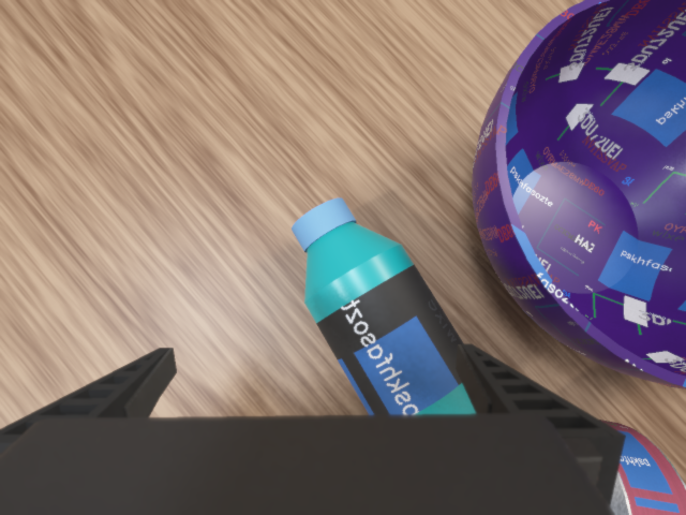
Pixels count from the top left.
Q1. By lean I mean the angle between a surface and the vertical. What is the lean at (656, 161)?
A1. 43 deg.

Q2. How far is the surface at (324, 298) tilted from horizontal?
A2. 48 deg.

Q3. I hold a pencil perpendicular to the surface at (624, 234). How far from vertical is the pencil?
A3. 0 deg.

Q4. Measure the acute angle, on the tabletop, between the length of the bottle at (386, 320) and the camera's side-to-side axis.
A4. 59 deg.

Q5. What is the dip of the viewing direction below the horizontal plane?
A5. 77 deg.

